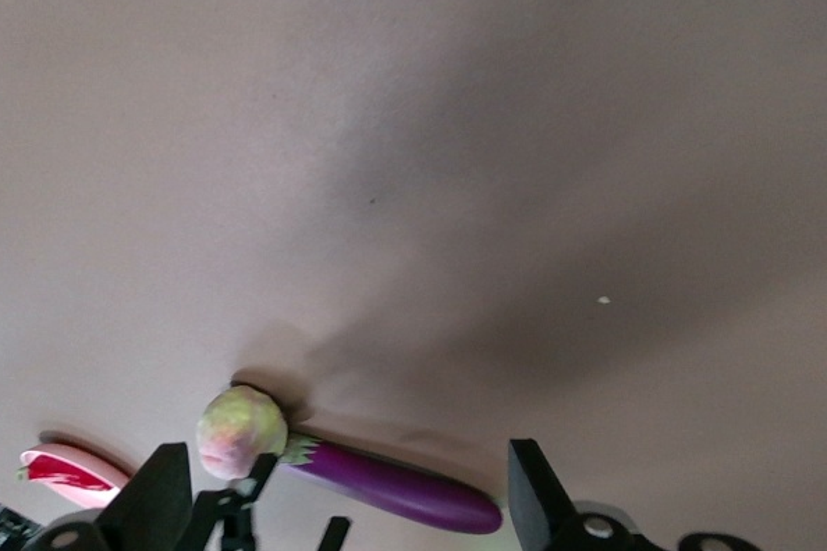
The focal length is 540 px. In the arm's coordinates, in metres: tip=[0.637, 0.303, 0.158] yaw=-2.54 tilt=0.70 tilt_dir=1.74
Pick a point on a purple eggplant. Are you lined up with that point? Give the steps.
Purple eggplant: pixel (416, 494)
Spot straight below the gripper: (462, 173)
Offset right in the image ~ -0.003 m
Offset up in the image ~ -0.311 m
Image right, in the arm's axes = (cos(yaw), sin(yaw)) = (cos(-2.54), sin(-2.54)) = (-0.824, -0.566)
Image up, in the arm's axes = (-sin(yaw), cos(yaw)) = (0.566, -0.824)
Move = offset right * image right + offset up * image up = -0.003 * (-0.824, -0.566) + (-0.311) * (0.566, -0.824) = (-0.174, 0.258) m
Goal = tip + move = (0.637, 0.303) + (-0.174, 0.258) = (0.463, 0.561) m
Length of the move = sqrt((-0.174)**2 + 0.258**2) = 0.311 m
Lined up (within 0.02 m)? 0.311 >= 0.02, so no
